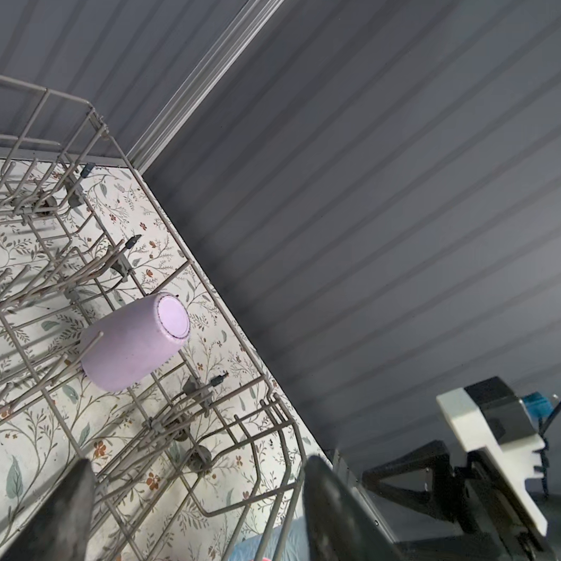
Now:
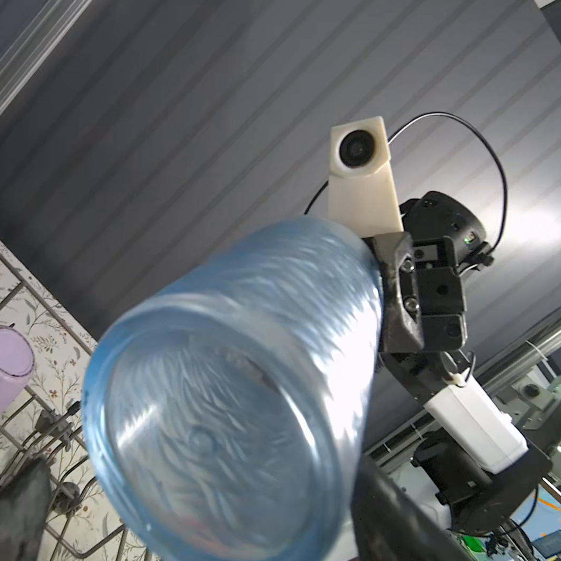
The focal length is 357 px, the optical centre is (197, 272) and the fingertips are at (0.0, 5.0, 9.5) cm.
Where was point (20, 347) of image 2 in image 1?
[181, 314]
